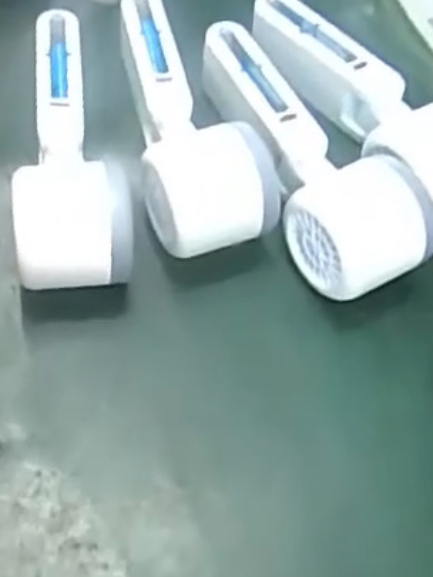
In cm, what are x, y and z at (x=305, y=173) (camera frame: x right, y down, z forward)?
(4.4, -5.8, 45.4)

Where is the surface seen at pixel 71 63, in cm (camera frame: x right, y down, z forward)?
(-7.7, -12.0, 47.0)

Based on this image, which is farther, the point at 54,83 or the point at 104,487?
the point at 54,83

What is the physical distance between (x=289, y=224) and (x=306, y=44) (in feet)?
0.395

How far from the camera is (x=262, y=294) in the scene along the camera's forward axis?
1.494ft

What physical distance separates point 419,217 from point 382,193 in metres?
0.021

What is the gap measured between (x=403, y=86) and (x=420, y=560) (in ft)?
0.792

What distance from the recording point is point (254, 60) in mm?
484

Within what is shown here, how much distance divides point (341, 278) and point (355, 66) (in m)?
0.127

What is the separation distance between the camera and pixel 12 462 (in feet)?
1.311

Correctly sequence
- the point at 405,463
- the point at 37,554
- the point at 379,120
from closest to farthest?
the point at 37,554 < the point at 405,463 < the point at 379,120

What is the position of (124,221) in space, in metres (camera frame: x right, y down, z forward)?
(-0.044, -0.032, 0.430)

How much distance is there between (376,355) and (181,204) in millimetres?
120

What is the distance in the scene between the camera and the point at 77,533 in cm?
38.4

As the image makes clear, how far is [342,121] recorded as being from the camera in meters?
0.501

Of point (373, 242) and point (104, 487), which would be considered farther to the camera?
point (373, 242)

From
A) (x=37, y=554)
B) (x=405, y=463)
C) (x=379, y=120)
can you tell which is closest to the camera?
(x=37, y=554)

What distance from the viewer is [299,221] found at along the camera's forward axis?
440 mm

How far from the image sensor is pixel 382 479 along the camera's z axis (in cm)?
42.0

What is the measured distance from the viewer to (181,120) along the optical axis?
455 millimetres

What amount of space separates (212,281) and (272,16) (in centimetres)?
16.5

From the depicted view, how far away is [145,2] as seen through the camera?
1.640 feet

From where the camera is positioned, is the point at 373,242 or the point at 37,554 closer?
the point at 37,554
